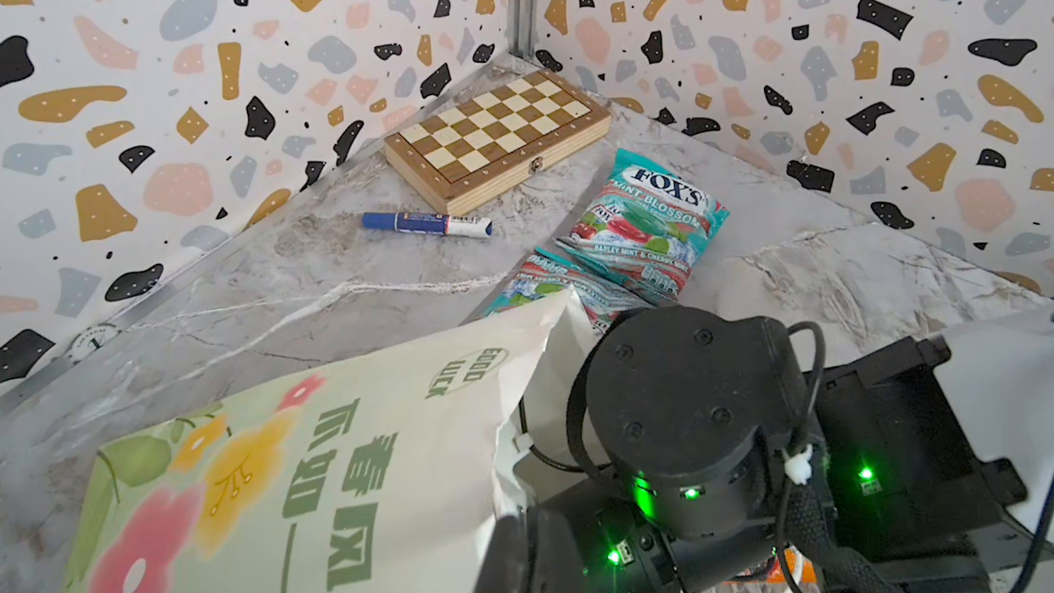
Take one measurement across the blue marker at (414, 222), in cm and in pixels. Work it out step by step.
Real size ≈ 13.3 cm
Endpoints: (360, 220), (493, 227)
Size in the image = √((493 - 360)² + (227 - 220)²) = 133 px
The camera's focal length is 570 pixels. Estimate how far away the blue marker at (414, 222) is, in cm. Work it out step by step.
Depth = focal length · real size / size in the image = 570 · 13.3 / 133 = 57.0 cm
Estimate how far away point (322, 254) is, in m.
0.549
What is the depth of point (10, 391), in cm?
44.3
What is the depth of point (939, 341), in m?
0.221
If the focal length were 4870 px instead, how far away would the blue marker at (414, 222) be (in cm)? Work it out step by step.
Depth = focal length · real size / size in the image = 4870 · 13.3 / 133 = 487.0 cm
